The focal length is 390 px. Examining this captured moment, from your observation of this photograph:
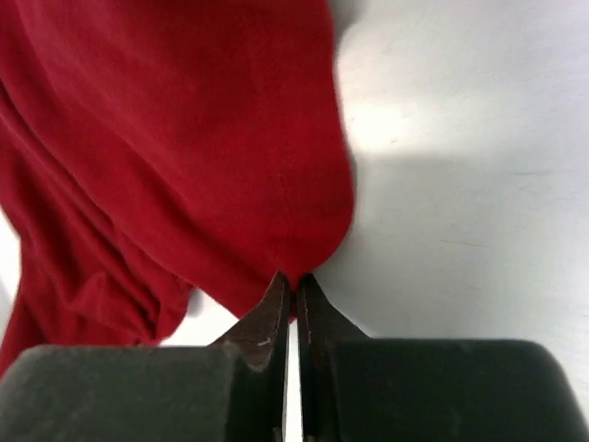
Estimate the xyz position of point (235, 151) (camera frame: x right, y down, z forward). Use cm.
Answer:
(-1.9, -2.3, 12.8)

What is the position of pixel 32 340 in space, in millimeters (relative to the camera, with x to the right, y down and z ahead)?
(-172, 79, 252)

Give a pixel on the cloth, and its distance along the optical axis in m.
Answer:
(175, 130), 0.134 m

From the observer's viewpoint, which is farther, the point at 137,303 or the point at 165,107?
the point at 137,303

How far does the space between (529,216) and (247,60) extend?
3.43 inches

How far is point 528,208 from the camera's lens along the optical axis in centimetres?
9.2

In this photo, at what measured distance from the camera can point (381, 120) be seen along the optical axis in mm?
107

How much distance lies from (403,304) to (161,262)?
0.105 meters

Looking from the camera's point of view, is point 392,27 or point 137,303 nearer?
point 392,27

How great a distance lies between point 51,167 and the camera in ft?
0.650

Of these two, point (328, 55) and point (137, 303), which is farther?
point (137, 303)

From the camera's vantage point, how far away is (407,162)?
107 mm

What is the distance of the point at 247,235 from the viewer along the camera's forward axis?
14.1cm

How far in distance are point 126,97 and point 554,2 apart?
0.129 metres

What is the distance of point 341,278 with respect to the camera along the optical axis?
138mm

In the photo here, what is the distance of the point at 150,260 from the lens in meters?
0.183

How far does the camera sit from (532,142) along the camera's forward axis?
8.7cm

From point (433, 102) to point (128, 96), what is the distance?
0.104 meters
